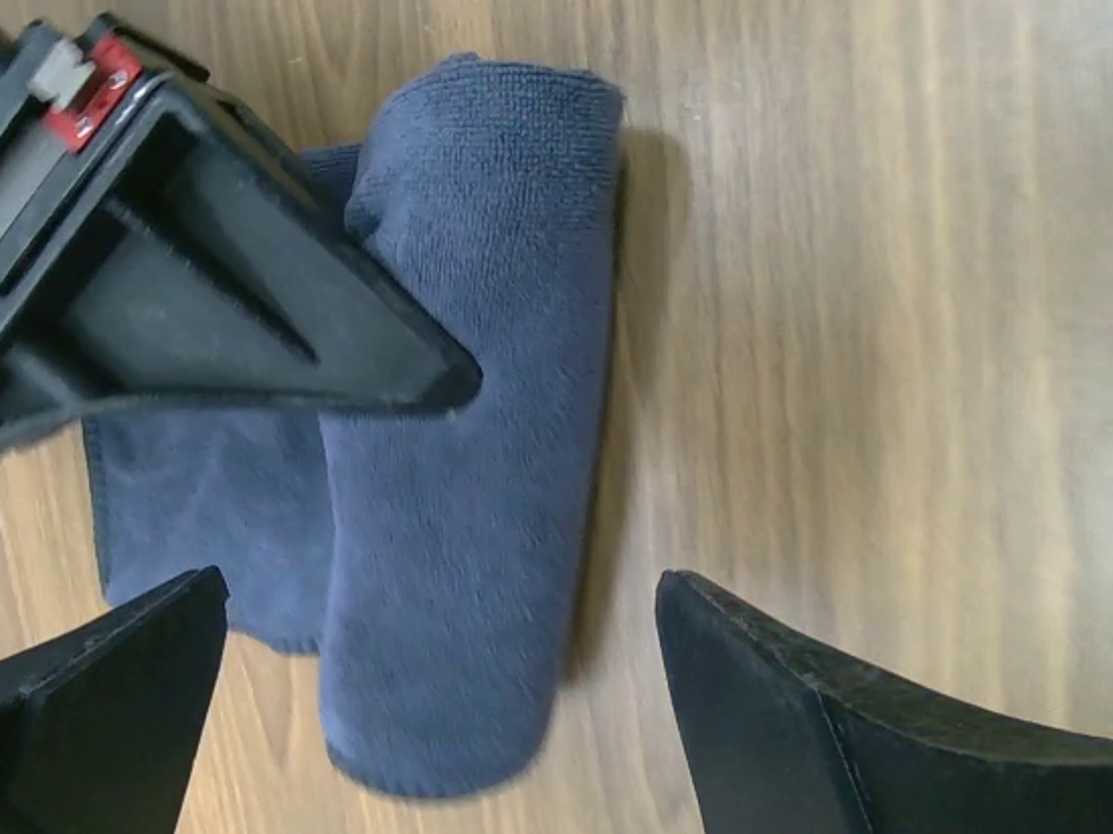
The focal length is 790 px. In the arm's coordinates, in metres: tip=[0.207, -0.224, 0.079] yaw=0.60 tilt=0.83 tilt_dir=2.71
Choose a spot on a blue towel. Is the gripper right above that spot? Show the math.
Blue towel: pixel (409, 547)
Where the gripper would land: (526, 538)
Gap right in the image ≈ -0.024 m
Gap up in the image ≈ -0.002 m
Image right, in the arm's axes = (cos(yaw), sin(yaw)) = (cos(0.60), sin(0.60)) = (0.825, 0.565)
Image up, in the arm's axes = (-sin(yaw), cos(yaw)) = (-0.565, 0.825)
Move = gap right × image right + gap up × image up = -0.024 × (0.825, 0.565) + (-0.002) × (-0.565, 0.825) = (-0.019, -0.015) m
Goal = tip + move = (0.207, -0.224) + (-0.019, -0.015) = (0.188, -0.239) m
Distance to move = √((-0.019)² + (-0.015)²) = 0.024 m
Lined up (within 0.02 m)? 0.024 ≥ 0.02, so no
